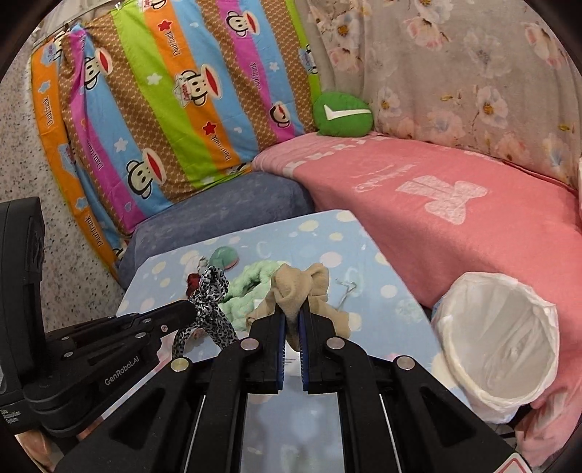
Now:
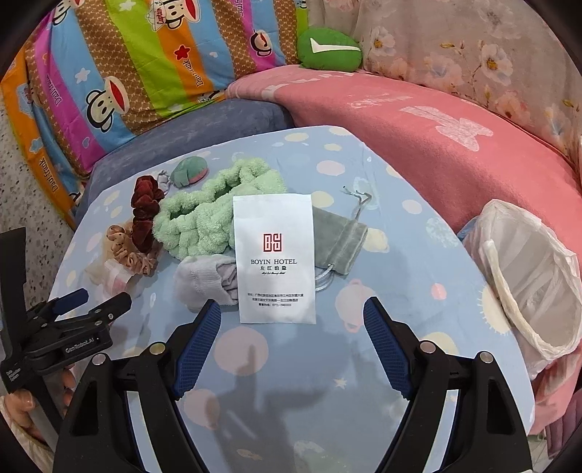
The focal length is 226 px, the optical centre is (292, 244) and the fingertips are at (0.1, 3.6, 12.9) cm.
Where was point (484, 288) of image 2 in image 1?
[436, 355]
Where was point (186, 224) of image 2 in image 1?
[224, 310]
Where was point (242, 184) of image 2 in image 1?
[261, 284]
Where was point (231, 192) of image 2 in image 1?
[253, 290]
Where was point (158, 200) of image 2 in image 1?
[204, 291]
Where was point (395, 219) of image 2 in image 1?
[372, 303]
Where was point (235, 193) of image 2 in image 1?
[256, 292]
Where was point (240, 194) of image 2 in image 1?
[259, 295]
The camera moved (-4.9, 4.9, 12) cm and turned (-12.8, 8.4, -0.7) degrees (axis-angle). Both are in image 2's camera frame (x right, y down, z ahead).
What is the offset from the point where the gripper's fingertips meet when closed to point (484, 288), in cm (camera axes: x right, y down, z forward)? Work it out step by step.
Match in image 1: (436, 355)
Lens distortion: too large to triangulate
Estimated depth ≈ 17.8 cm
Right of the camera ≈ 21.2 cm
Down from the camera ≈ 4.8 cm
From the fingertips = (right, down, depth) - fingertips = (21.2, 4.8, 17.8) - (0.1, 3.6, 12.9) = (21.1, 1.2, 4.9) cm
Between the fingers? no
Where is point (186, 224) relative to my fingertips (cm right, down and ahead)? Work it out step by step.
Match in image 1: (224, 310)
Lens distortion: too large to triangulate
Estimated depth ≈ 21.5 cm
Right of the camera ≈ -10.9 cm
Down from the camera ≈ -2.1 cm
From the fingertips = (right, down, depth) - fingertips = (-10.9, -2.1, 21.5) - (0.1, 3.6, 12.9) = (-11.0, -5.7, 8.6) cm
Between the fingers? no
